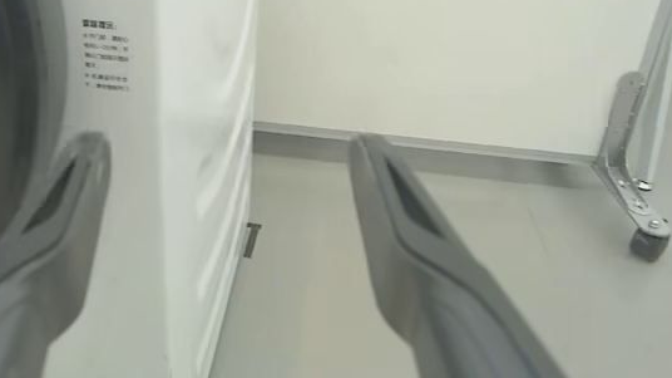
camera depth of the spot at pixel (444, 124)	41 in
distance the spot at pixel (617, 302) to the spot at pixel (379, 29)	19 in
3D distance between the spot at pixel (485, 94) and the spot at pixel (153, 74)	30 in
closer to camera (the spot at pixel (467, 156) vs the spot at pixel (485, 94))	the spot at pixel (485, 94)
the spot at pixel (142, 186) distance from lens	15 in
depth of the spot at pixel (617, 302)	36 in
more distant of the spot at pixel (379, 29) / the spot at pixel (153, 74)	the spot at pixel (379, 29)
the spot at pixel (467, 156) / the spot at pixel (142, 186) distance	34 in
